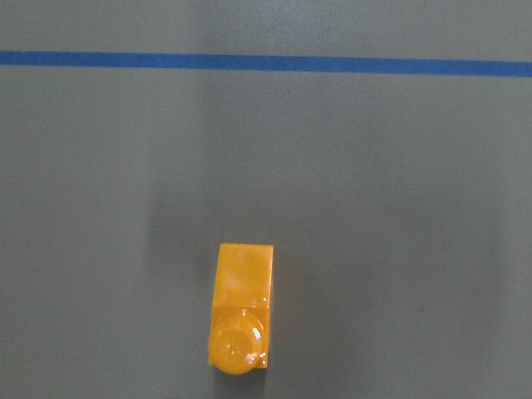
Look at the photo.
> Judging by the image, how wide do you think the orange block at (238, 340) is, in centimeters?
Around 3.0 cm across.
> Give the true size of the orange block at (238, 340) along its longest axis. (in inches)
2.8 in or so.
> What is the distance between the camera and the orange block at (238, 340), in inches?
The orange block at (238, 340) sits about 7.3 in away.
